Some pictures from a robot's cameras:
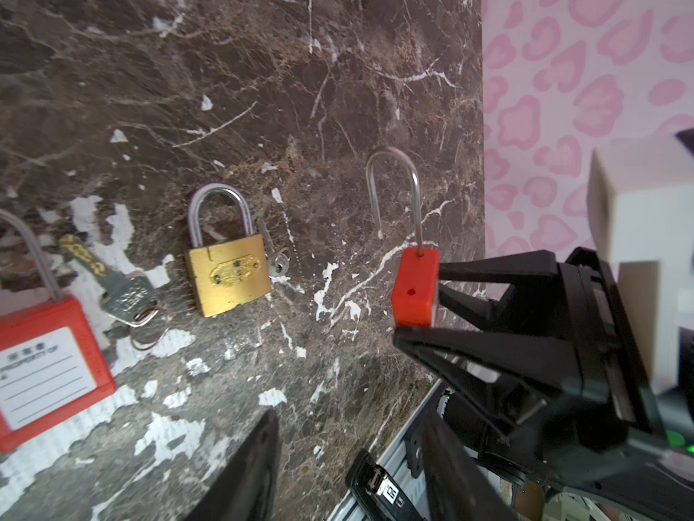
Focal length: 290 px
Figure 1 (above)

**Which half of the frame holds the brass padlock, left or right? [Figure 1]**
left

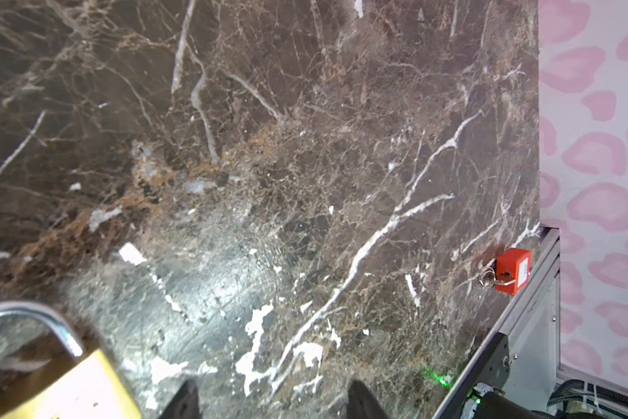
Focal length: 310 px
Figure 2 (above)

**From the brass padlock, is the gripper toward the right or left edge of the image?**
right

